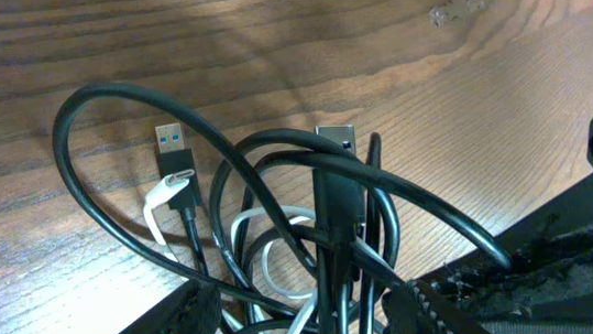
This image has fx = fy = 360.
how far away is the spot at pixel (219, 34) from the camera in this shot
187 millimetres

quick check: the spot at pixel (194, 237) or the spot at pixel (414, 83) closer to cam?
The spot at pixel (194, 237)

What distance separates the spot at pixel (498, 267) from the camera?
93 millimetres

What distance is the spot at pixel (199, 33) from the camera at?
182 millimetres

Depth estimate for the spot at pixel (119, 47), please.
162 millimetres

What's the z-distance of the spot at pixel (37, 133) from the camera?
145 millimetres

